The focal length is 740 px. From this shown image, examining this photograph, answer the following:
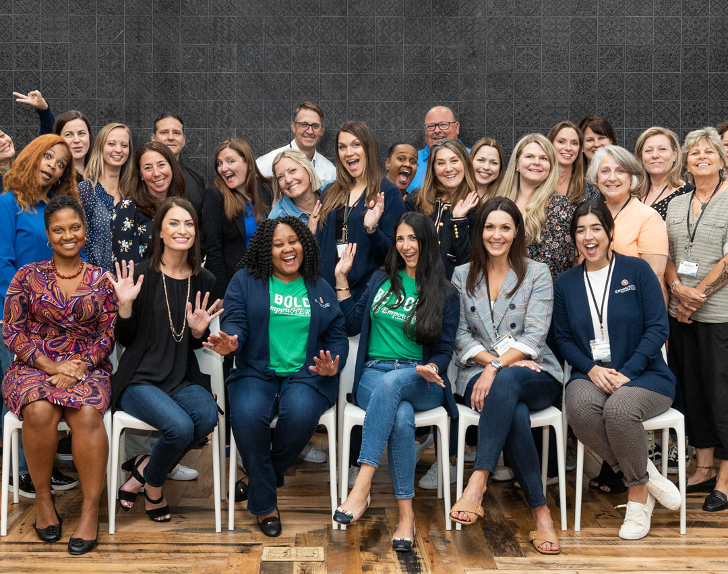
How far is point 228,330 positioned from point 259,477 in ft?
2.01

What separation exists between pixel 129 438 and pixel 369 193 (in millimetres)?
1653

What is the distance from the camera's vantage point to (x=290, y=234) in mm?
3205

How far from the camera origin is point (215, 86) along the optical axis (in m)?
5.19

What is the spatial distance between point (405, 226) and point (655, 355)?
1188 mm

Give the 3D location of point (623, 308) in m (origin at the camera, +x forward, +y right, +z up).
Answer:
(3.16, 1.11, -0.09)

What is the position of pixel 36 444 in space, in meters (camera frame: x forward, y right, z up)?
(2.90, -1.28, -0.62)

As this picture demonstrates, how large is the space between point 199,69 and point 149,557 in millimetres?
3497

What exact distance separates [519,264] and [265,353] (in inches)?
46.1

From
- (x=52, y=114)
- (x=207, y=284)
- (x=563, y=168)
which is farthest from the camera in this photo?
(x=52, y=114)

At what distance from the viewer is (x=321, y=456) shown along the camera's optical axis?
391 cm

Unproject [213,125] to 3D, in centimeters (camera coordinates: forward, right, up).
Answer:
(521, -106, 113)

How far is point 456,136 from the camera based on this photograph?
5.04 metres

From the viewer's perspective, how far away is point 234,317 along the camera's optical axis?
3.13 metres

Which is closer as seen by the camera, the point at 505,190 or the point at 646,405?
the point at 646,405

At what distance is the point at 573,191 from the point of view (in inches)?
157

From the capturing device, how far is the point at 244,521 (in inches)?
123

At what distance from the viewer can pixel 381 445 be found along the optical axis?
117 inches

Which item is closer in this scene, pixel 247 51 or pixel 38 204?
pixel 38 204

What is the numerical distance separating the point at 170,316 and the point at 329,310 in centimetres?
68

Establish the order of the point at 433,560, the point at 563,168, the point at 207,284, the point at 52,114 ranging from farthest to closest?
1. the point at 52,114
2. the point at 563,168
3. the point at 207,284
4. the point at 433,560

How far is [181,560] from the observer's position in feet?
9.04
